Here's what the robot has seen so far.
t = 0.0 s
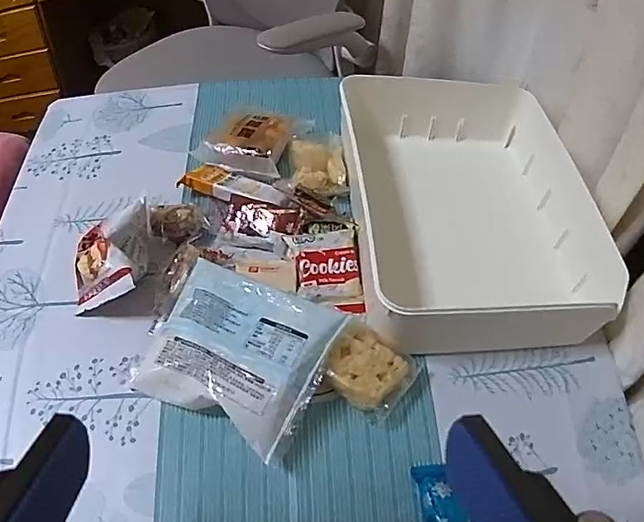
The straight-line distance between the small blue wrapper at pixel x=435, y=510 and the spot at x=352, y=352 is 146 mm.
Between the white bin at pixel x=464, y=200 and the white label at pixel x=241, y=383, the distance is 348 mm.
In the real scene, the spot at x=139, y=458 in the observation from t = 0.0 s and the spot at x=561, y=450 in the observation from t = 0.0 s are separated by 370 mm, point to point.
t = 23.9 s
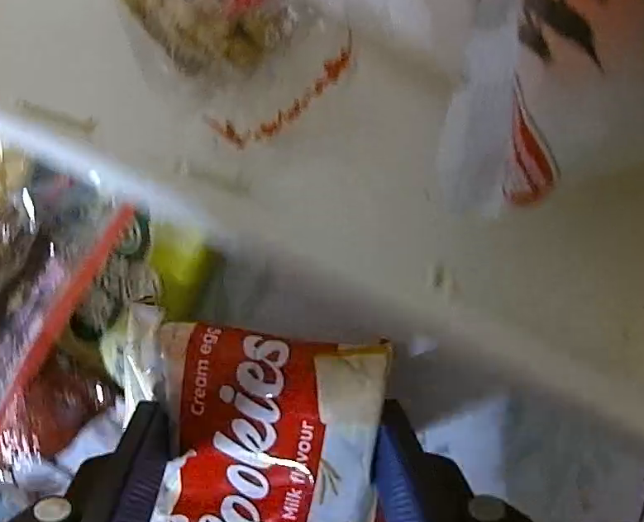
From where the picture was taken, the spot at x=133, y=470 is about 81 mm away.
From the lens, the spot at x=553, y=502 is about 116 mm away.
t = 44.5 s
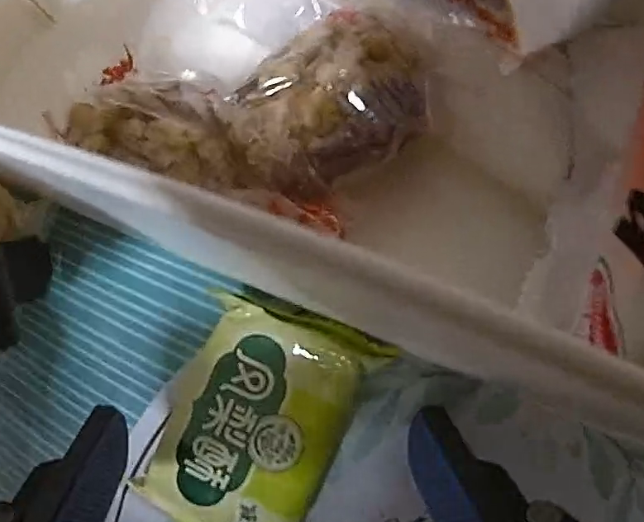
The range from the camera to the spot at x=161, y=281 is 158 mm.
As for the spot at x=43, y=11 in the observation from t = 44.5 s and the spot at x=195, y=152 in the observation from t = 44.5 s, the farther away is the spot at x=43, y=11 in the observation from t = 44.5 s.
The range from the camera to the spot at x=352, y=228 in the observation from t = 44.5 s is 143 mm.
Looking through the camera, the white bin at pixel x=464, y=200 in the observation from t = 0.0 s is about 577 mm away.
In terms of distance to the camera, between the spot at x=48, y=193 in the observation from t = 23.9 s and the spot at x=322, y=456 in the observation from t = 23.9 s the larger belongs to the spot at x=48, y=193 in the observation from t = 23.9 s.
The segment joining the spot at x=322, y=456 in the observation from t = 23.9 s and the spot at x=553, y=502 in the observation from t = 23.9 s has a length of 70 mm.
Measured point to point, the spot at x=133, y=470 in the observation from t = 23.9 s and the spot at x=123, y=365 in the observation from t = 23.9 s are 34 mm apart.
